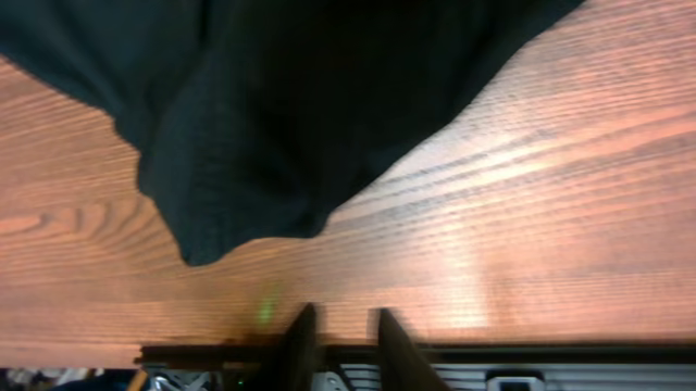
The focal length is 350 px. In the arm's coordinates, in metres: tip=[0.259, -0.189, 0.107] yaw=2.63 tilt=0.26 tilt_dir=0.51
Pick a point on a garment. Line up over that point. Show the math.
Garment: pixel (272, 97)
Where the gripper would land: (378, 127)
Offset right in the image ≈ -0.054 m
Offset up in the image ≈ 0.014 m
Image right, in the arm's axes = (cos(yaw), sin(yaw)) = (cos(2.63), sin(2.63)) = (-0.872, 0.490)
Image up, in the arm's axes = (-sin(yaw), cos(yaw)) = (-0.490, -0.872)
Move = offset right × image right + offset up × image up = -0.054 × (-0.872, 0.490) + 0.014 × (-0.490, -0.872) = (0.040, -0.039) m
Goal = tip + move = (0.259, -0.189) + (0.040, -0.039) = (0.299, -0.228) m
Length of the move = √(0.040² + (-0.039)²) = 0.056 m
Lined up before the move (within 0.02 m)? 0.056 ≥ 0.02, so no
